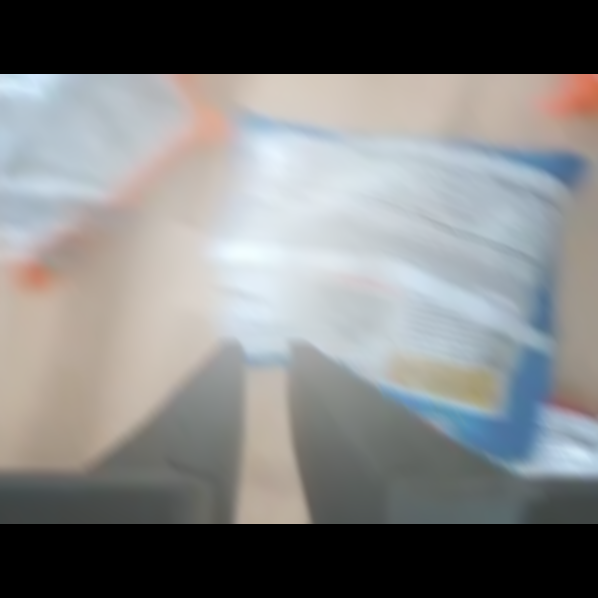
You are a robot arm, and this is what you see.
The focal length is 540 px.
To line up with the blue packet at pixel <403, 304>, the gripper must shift right.
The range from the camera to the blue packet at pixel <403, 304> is 7.9 in.
